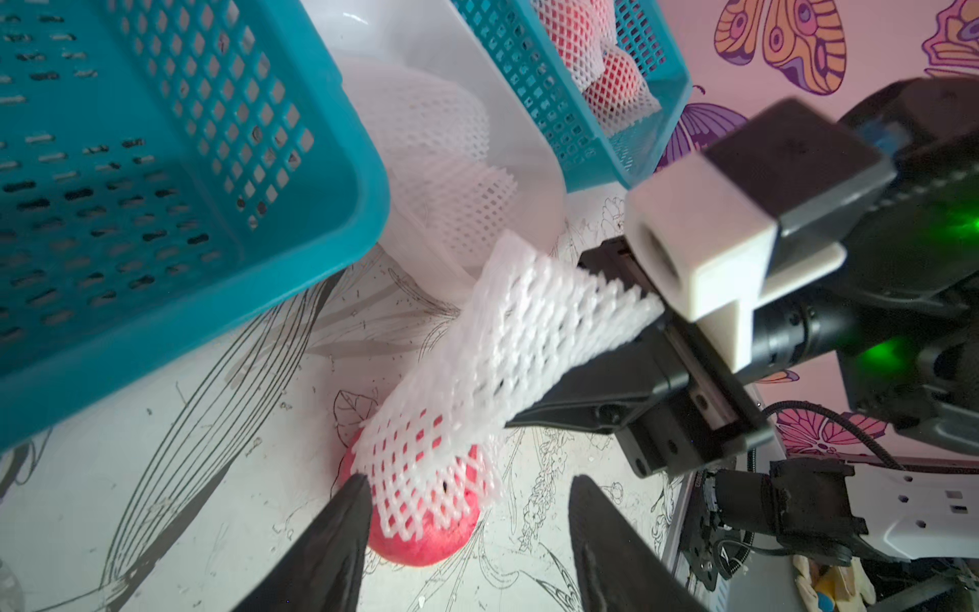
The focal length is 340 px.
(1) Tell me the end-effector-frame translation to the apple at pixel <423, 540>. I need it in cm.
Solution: 2.2 cm to the left, then 7.2 cm down, then 3.0 cm forward
